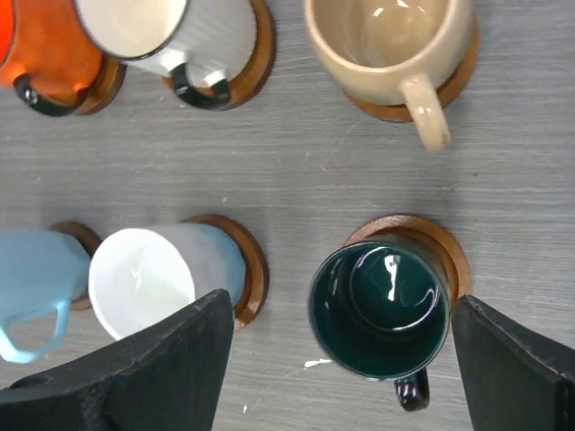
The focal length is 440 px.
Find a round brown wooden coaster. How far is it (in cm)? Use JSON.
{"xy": [246, 309], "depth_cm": 38.6}
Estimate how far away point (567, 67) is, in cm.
30.9
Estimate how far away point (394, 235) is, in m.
0.307
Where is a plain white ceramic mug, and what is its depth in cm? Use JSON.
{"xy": [160, 264], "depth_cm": 33.0}
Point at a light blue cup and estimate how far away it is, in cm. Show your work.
Position in the image: (4, 274)
Edge pixels: (7, 230), (7, 360)
Size in the image = 360 - 230 = 130 px
True size: about 10.4 cm
Depth = focal length * true size / size in the image = 440 * 10.4 / 130 = 35.2 cm
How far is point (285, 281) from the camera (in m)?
0.384
